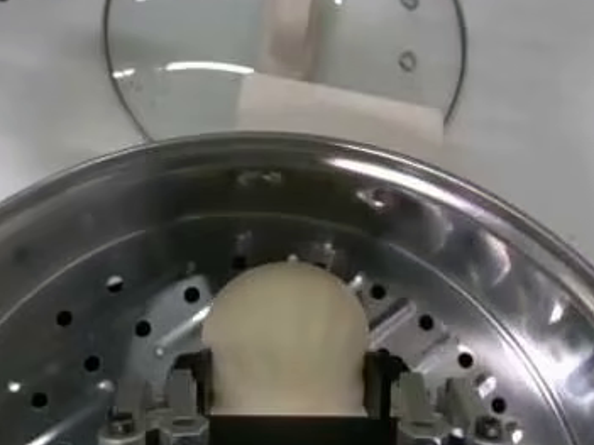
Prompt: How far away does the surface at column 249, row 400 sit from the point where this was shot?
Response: The camera is 8.3 in from the surface at column 249, row 400.

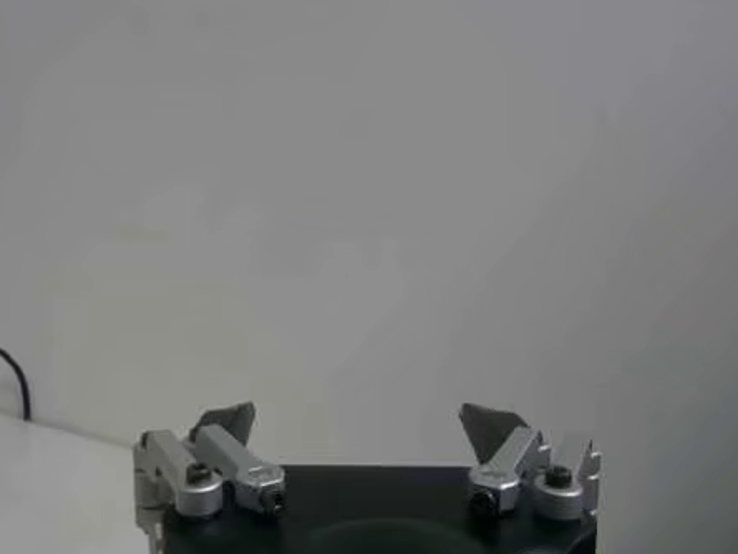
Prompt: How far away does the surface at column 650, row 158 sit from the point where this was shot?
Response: The camera is 19.8 in from the surface at column 650, row 158.

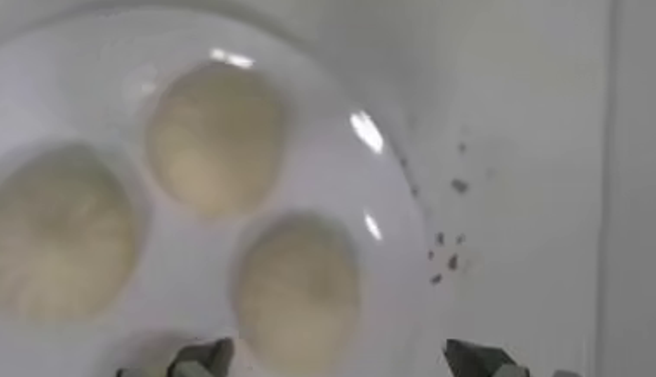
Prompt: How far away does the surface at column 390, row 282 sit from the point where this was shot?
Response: The camera is 14.5 in from the surface at column 390, row 282.

